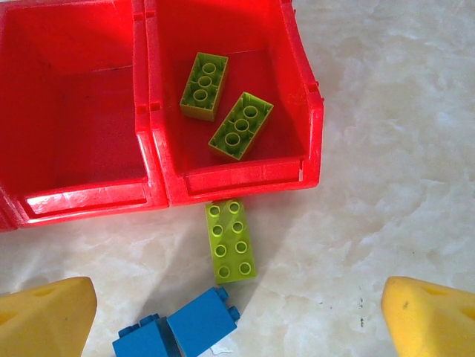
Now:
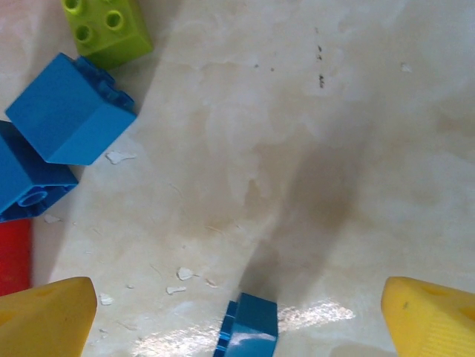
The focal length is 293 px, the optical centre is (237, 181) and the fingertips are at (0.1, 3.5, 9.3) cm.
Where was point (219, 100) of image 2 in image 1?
[294, 321]
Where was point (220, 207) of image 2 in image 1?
out of view
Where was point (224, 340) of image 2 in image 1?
out of view
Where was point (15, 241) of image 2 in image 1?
out of view
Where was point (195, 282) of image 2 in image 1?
out of view
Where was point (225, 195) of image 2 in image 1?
out of view
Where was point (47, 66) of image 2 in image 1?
[203, 294]
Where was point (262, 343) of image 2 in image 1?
out of view
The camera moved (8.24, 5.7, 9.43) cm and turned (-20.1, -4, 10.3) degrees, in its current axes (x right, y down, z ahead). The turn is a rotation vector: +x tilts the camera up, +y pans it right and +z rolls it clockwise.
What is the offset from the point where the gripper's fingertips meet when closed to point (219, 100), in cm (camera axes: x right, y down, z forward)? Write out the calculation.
Same point in image 1: (294, 321)
Lens distortion: small
With the camera's turn undone = (294, 321) rotated by (20.1, 4, -10.3) degrees = (323, 198)
Disparity in x = 323 − 219 = 104 px
Pixels from centre = 323 − 237 = 86 px
Depth = (focal length × move right − pixels from centre × move ahead) / disparity = (293 × 8.24 − 86 × 9.43) / 104 = (2414.32 − 810.98) / 104 = 1603.34 / 104 = 15.4 cm
Right of the camera = (x − centre x) × depth / focal length = (219 − 237) × 15.4 / 293 = -0.9 cm
Down from the camera = (y − centre y) × depth / focal length = (100 − 181) × 15.4 / 293 = -4.3 cm
Offset = (right, down, depth) − fingertips = (-0.9, -4.3, 15.4) − (0.1, 3.5, 9.3) = (-1.0, -7.8, 6.1) cm
Between the fingers? no
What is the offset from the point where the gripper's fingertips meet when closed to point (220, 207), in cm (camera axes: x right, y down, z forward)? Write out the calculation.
Same point in image 1: out of view, so can't triangulate
Estimated depth ≈ 15.2 cm
Right of the camera = (x − centre x) × depth / focal length = (220 − 237) × 15.2 / 293 = -0.9 cm
Down from the camera = (y − centre y) × depth / focal length = (207 − 181) × 15.2 / 293 = 1.3 cm
Offset = (right, down, depth) − fingertips = (-0.9, 1.3, 15.2) − (0.1, 3.5, 9.3) = (-1.0, -2.2, 5.9) cm
Between the fingers? no
